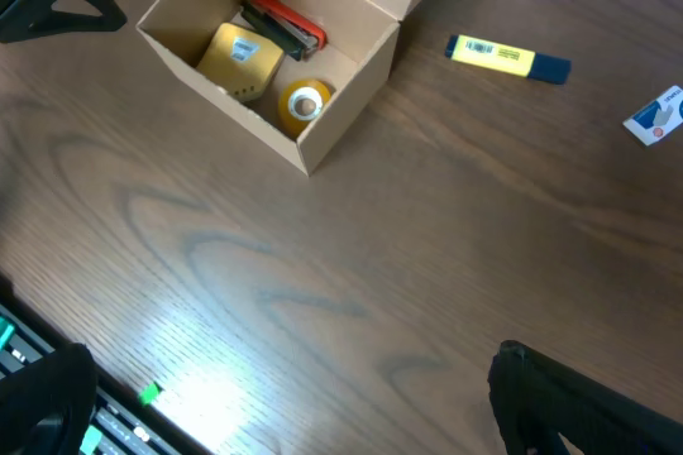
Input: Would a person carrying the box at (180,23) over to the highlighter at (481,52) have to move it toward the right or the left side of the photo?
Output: right
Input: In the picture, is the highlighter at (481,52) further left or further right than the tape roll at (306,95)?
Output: right
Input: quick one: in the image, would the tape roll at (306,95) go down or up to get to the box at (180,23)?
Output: up
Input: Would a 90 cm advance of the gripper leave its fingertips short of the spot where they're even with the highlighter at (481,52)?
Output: no
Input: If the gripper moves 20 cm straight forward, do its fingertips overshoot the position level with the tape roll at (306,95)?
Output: no
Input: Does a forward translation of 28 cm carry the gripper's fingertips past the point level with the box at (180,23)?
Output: no
